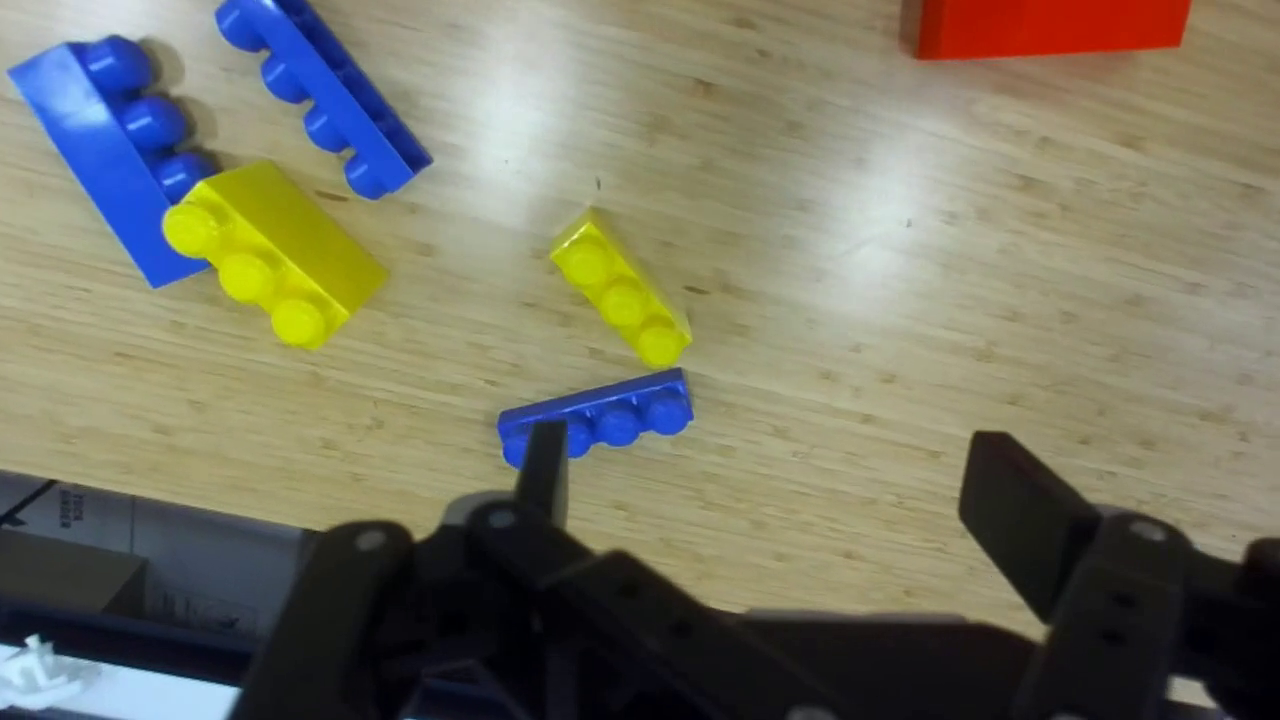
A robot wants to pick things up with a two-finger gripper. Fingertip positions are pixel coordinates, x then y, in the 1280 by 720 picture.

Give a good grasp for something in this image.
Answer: [[587, 318], [657, 263]]

